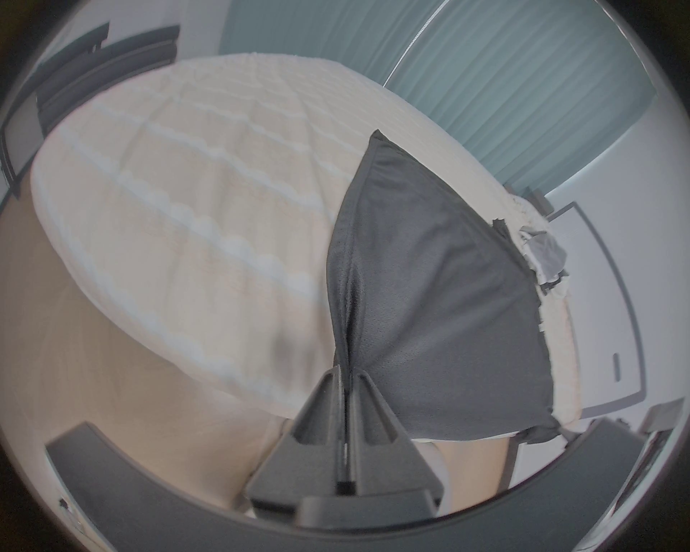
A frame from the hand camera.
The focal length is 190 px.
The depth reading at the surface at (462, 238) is 0.241 m.
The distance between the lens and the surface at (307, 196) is 0.169 m.
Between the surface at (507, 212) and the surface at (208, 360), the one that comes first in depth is the surface at (208, 360).
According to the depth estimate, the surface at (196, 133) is 0.138 m from the camera.
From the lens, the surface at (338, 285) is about 0.132 m away.
